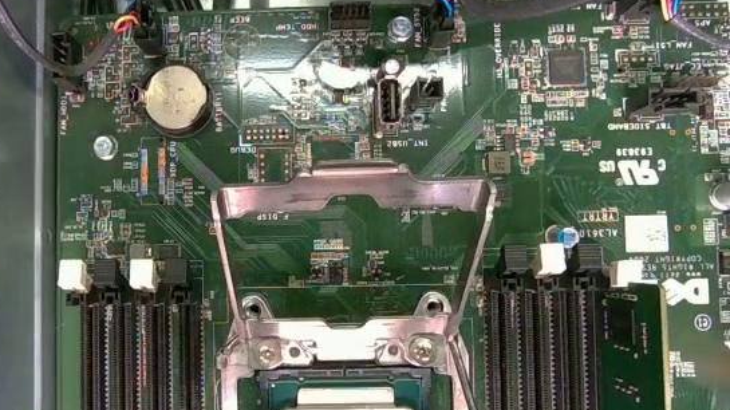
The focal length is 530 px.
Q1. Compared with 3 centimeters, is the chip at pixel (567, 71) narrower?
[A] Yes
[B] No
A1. A

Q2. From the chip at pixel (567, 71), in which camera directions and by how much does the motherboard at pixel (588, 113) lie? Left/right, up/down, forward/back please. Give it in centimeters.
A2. Right: 0.6 centimeters, down: 1.3 centimeters, back: 0.1 centimeters

